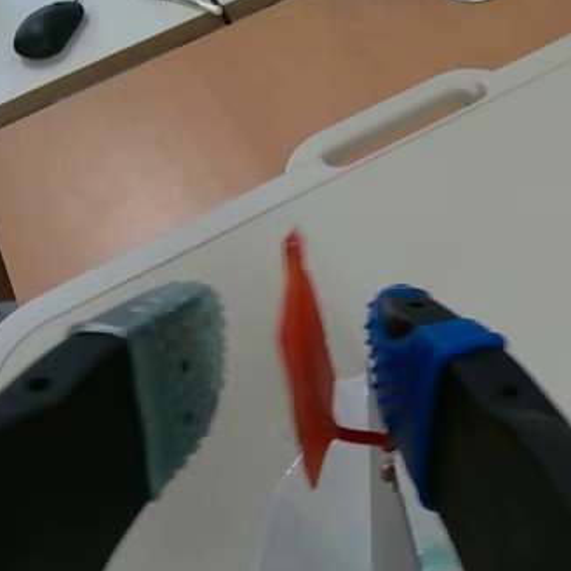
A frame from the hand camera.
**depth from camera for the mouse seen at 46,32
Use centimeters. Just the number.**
79.2

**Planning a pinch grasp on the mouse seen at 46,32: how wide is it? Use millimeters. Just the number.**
56

